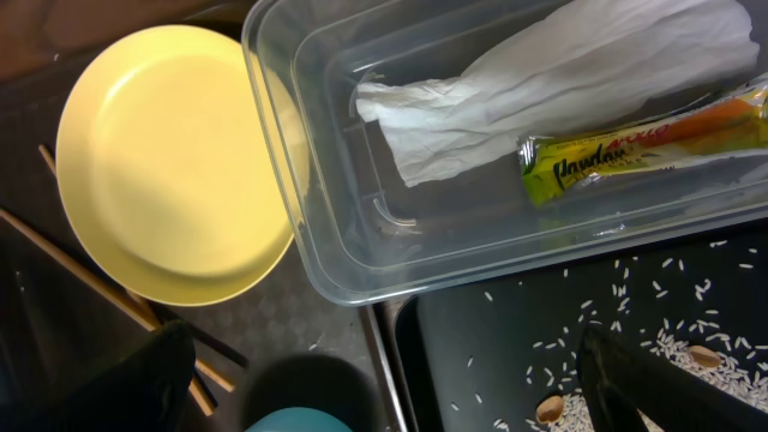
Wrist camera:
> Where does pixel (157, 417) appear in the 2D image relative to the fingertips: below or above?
below
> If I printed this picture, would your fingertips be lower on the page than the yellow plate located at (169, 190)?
yes
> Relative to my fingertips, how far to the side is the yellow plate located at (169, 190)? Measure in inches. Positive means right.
-6
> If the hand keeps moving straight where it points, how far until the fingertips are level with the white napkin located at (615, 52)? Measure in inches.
6
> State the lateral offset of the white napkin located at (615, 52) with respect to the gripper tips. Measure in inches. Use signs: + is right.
5
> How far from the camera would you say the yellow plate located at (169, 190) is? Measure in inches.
11
